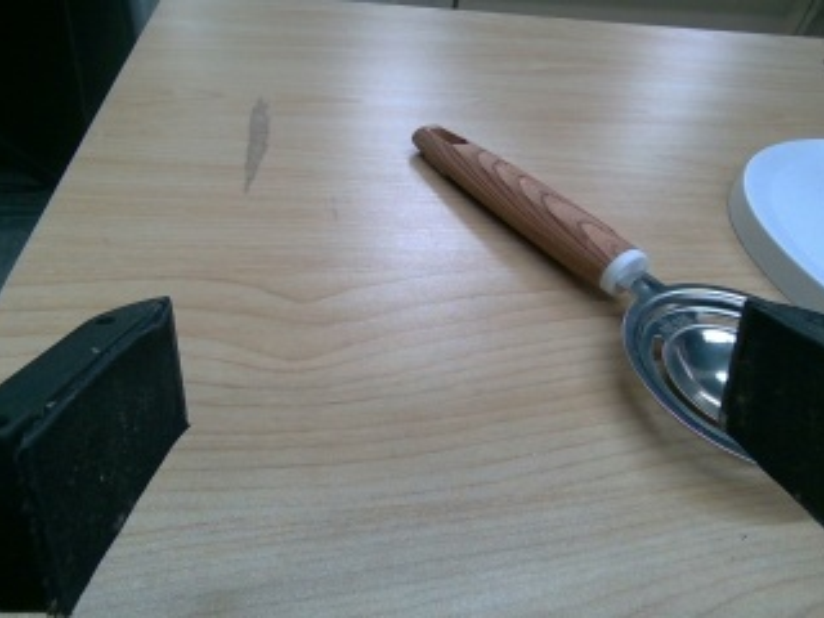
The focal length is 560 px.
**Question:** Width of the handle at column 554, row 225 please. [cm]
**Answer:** 1.9 cm

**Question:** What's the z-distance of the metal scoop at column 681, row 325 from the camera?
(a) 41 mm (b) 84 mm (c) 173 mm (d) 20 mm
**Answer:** c

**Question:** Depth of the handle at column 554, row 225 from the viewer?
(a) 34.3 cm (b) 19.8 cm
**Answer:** b

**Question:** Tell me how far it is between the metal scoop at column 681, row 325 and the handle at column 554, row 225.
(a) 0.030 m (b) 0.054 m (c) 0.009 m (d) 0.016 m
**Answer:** b

